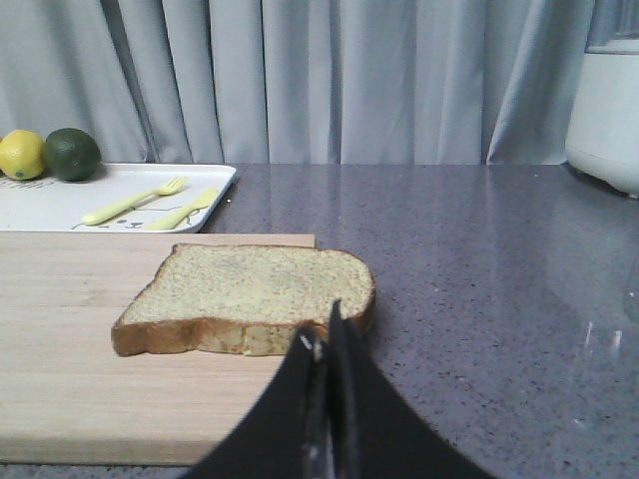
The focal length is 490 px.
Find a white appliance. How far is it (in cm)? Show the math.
Location: (604, 100)
Opposite edges: (602, 54), (602, 180)
Size in the image = 180 − 54 = 126 px
Actual size ≈ 14.8 cm
Depth = focal length × actual size ÷ size in the image = 490 × 14.8 ÷ 126 = 57.6 cm
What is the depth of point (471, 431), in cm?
23.7
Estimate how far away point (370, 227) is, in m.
0.507
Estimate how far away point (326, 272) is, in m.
0.322
